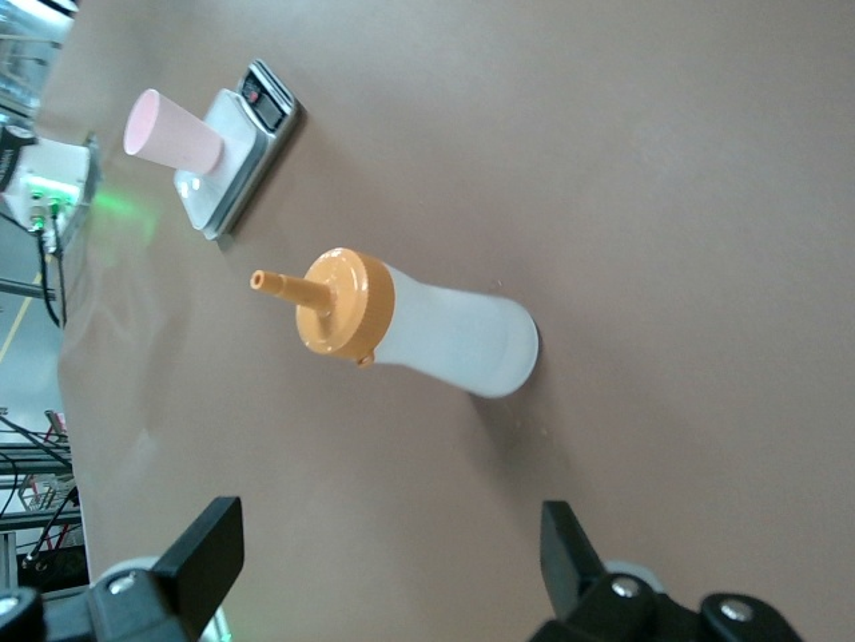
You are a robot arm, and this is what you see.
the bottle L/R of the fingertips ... left
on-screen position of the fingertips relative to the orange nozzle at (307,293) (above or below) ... below
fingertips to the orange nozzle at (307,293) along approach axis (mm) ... 82
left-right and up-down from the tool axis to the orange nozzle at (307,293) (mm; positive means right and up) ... [-45, 64]
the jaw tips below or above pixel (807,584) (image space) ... above
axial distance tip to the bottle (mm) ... 78
